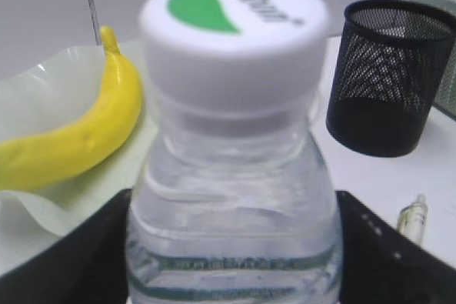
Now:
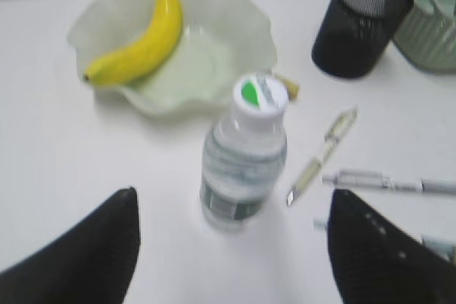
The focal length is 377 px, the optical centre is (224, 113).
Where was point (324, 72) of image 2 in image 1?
[351, 148]
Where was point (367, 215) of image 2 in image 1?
on the gripper
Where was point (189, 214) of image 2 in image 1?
out of view
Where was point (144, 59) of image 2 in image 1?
[78, 151]
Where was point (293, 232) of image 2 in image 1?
out of view
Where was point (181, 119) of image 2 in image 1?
hidden
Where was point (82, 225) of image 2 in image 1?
on the gripper
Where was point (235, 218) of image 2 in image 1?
out of view
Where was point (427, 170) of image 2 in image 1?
out of view
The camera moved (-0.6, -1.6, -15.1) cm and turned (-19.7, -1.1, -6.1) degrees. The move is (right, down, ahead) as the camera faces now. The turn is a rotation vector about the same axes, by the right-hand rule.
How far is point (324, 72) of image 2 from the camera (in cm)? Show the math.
Same point in image 1: (351, 148)
Lens distortion: small
Corrected for the turn = (351, 148) rotated by (19.7, 1.1, 6.1) degrees = (365, 31)
Parallax in x = 365 − 324 = 41 px
Pixels from centre = 365 − 224 = 141 px
Depth = (focal length × move right − pixels from centre × move ahead) / parallax = (377 × (-0.6) − 141 × (-15.1)) / 41 = (-226.2 − (-2129.1)) / 41 = 1902.9 / 41 = 46.4 cm
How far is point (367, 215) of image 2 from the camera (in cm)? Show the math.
Same point in image 1: it moves with the camera, so can't triangulate
Estimated depth ≈ 9.8 cm
